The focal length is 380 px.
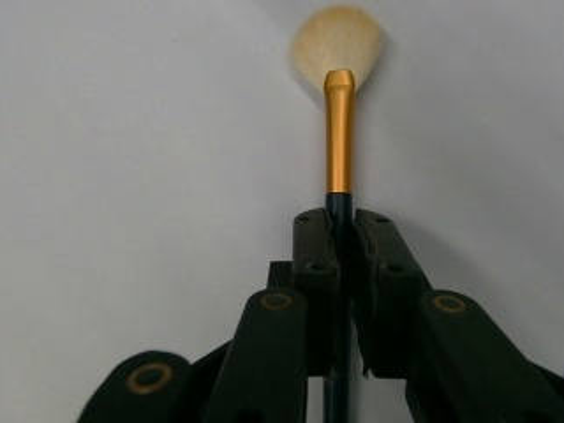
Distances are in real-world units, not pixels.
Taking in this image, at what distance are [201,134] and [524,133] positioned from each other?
95 mm

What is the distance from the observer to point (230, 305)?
4.45 inches

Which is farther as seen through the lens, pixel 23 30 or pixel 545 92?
pixel 23 30

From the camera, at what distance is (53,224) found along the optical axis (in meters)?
0.126

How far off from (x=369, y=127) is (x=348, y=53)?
0.028 metres

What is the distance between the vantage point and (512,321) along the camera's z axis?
0.100m

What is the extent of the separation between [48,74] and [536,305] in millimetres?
167

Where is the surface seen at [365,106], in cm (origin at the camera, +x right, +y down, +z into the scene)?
(2.5, -3.1, 11.3)

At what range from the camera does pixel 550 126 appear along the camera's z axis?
104 millimetres

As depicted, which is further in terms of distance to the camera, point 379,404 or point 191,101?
point 191,101

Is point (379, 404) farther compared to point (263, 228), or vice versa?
point (263, 228)

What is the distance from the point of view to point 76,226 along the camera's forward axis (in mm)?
124

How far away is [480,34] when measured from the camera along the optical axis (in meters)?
0.110

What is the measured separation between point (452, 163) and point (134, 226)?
0.318ft

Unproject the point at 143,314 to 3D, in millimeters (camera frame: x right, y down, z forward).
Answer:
(-41, 31, 117)

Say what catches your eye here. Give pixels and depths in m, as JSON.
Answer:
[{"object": "makeup brush", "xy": [337, 124], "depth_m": 0.090}]

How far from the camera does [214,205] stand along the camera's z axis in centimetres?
11.7

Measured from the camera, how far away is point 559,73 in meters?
0.105
